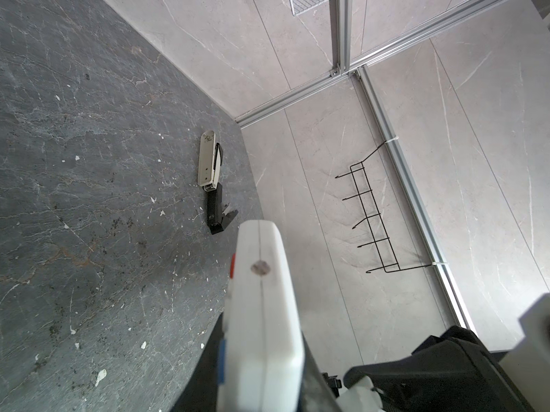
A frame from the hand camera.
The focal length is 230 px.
Guess how far point 524,98 is from the lens.
[A] 32.5 centimetres [B] 150.4 centimetres [C] 69.9 centimetres [D] 15.1 centimetres
[C]

What's the z-distance of point 515,112 from the camera?
[A] 70.3 centimetres [B] 111.8 centimetres
[A]

What is the depth value of point 519,150?
[A] 69.8 centimetres [B] 134.7 centimetres [C] 260.0 centimetres
[A]

Tell me if point 24,156 is nearer to the camera than 9 centimetres.
[A] Yes [B] No
[B]

Tell me if point 109,48 is farther away than point 483,81.
[A] No [B] Yes
[A]

Tell me the distance from the viewpoint to point 85,76.
[A] 28.4 centimetres [B] 208.1 centimetres [C] 55.2 centimetres [D] 107.2 centimetres
[A]

